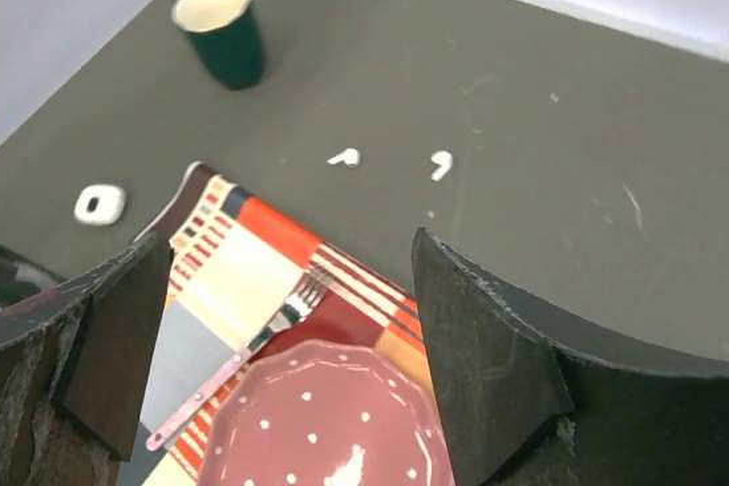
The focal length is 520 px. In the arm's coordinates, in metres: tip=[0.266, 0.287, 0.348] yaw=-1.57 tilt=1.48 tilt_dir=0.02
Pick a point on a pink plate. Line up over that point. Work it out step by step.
Pink plate: at (323, 413)
Where the gripper would land: (378, 423)
Error right in the picture ≈ -0.044 m
Error up in the picture ≈ 0.010 m
Picture right, in the arm's axes = (cos(yaw), sin(yaw)) = (cos(-1.57), sin(-1.57)) = (0.001, -1.000)
Picture up, in the arm's axes = (-sin(yaw), cos(yaw)) = (1.000, 0.001)
Move = error right × picture right + error up × picture up = -0.044 × (0.001, -1.000) + 0.010 × (1.000, 0.001) = (0.010, 0.044) m
Target = tip + move = (0.266, 0.287) + (0.010, 0.044) = (0.276, 0.331) m
Distance to move = √(0.010² + 0.044²) = 0.045 m
Lined up already (within 0.02 m)? 0.045 ≥ 0.02, so no
